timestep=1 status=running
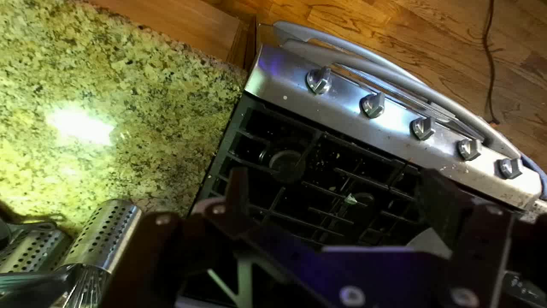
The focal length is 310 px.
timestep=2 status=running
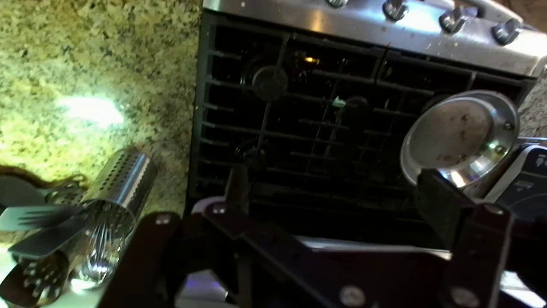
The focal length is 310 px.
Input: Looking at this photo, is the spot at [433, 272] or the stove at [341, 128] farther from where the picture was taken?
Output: The stove at [341, 128].
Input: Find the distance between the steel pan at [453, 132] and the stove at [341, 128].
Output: Approximately 11in.
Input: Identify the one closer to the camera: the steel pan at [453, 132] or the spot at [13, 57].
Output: The spot at [13, 57].
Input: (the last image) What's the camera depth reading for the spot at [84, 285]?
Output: Approximately 25in.
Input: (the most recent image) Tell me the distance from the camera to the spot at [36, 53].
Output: Approximately 25in.
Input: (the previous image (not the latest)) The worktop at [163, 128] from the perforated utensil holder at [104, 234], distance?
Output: Approximately 9in.
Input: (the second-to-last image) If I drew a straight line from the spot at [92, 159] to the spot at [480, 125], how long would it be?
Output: Approximately 35in.
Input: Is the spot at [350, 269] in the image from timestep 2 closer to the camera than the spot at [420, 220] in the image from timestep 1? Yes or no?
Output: Yes.
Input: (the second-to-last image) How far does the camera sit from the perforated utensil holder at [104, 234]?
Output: Approximately 25in.
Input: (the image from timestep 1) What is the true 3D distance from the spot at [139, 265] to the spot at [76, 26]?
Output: Approximately 24in.
